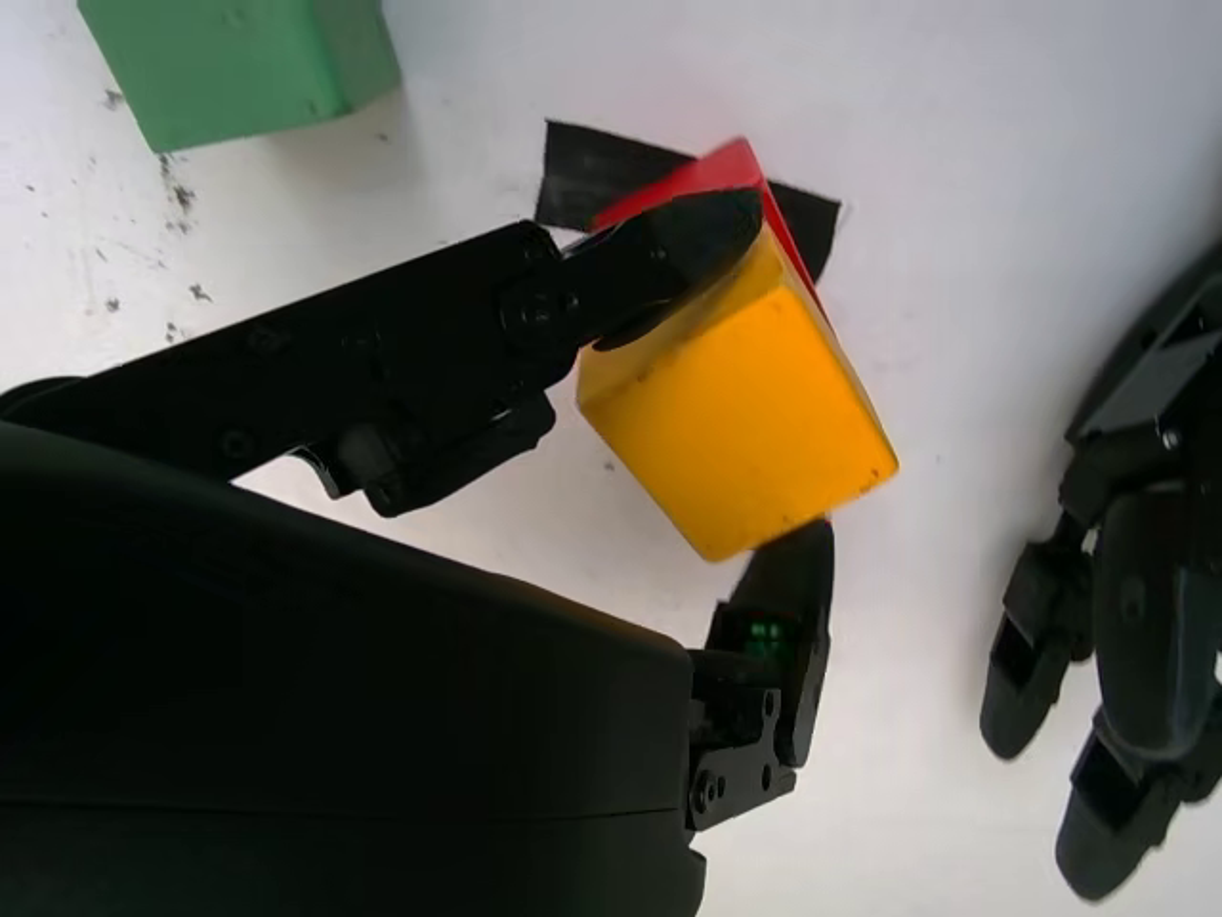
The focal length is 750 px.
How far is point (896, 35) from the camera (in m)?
0.192
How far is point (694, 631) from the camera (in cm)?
31.4
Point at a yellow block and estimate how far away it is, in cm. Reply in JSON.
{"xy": [757, 430], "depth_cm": 14.2}
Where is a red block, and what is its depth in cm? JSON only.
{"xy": [732, 167], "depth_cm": 18.9}
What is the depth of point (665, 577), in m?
0.298
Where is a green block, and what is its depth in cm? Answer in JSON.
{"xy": [210, 71], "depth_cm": 15.8}
